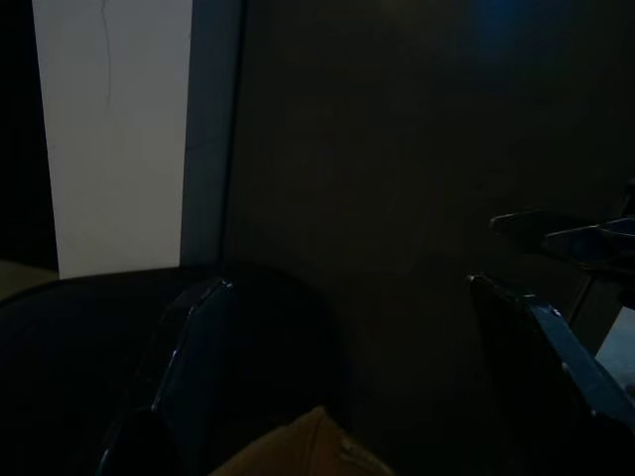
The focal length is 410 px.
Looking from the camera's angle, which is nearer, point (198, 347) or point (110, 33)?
point (198, 347)

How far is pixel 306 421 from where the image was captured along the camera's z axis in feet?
1.595

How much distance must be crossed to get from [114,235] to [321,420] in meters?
0.350

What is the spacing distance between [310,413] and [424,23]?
50.2cm

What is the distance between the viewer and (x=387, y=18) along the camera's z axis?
0.504m

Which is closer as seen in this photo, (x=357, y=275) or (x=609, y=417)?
(x=609, y=417)

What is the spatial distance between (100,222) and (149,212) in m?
0.082

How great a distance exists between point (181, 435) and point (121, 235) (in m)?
0.480

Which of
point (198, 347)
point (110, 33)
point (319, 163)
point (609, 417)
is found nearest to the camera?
point (609, 417)

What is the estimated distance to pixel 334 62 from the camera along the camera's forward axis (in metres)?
0.525

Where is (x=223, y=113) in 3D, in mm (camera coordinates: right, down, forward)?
(-128, -160, 535)

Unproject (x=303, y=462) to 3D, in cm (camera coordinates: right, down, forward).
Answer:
(-2.2, 28.9, 50.8)

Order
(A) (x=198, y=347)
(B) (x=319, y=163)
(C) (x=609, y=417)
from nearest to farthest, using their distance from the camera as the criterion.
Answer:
(C) (x=609, y=417) → (A) (x=198, y=347) → (B) (x=319, y=163)

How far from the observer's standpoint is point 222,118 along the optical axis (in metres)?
0.538

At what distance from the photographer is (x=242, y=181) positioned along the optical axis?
0.581m

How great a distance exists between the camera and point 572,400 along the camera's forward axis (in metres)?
0.067

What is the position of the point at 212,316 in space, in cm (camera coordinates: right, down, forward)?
(-2.5, 1.9, 9.3)

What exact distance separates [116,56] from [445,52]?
38.1 centimetres

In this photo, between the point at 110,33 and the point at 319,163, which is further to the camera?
the point at 319,163

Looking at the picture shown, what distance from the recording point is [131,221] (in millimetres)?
487

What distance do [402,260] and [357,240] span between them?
0.069m

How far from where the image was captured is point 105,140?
469mm

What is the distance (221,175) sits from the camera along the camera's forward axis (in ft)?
1.878
